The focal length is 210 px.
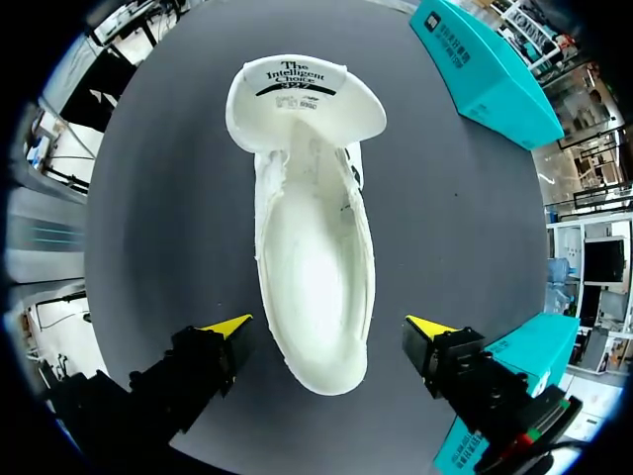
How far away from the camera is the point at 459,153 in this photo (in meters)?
0.26

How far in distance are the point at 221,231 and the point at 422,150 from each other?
0.898 feet

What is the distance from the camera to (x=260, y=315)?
0.669 feet

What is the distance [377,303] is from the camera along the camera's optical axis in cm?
22.6

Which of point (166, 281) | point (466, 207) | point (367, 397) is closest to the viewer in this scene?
point (166, 281)

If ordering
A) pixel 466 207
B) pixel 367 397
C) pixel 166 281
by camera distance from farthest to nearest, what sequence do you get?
pixel 466 207 > pixel 367 397 > pixel 166 281

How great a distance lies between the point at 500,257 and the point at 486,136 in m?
0.23

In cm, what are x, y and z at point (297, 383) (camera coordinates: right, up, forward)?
(-3.9, -16.6, 20.6)

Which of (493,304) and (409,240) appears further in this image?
(493,304)

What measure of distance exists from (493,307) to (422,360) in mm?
299

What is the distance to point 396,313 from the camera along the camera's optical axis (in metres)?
0.23

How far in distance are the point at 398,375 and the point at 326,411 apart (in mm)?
106

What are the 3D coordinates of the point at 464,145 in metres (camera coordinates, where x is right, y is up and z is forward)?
(0.221, 0.161, 0.263)

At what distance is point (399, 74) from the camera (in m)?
0.25

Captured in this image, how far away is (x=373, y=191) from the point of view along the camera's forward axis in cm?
23.1

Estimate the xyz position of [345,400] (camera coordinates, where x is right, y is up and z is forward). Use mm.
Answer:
(20, -203, 214)

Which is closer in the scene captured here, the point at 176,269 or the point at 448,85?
the point at 176,269

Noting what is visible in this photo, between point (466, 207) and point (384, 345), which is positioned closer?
point (384, 345)

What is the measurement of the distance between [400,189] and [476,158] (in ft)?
0.60

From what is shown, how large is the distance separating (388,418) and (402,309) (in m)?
0.18

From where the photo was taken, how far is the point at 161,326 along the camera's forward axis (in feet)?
0.59

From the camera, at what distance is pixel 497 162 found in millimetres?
278

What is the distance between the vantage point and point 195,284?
7.60 inches
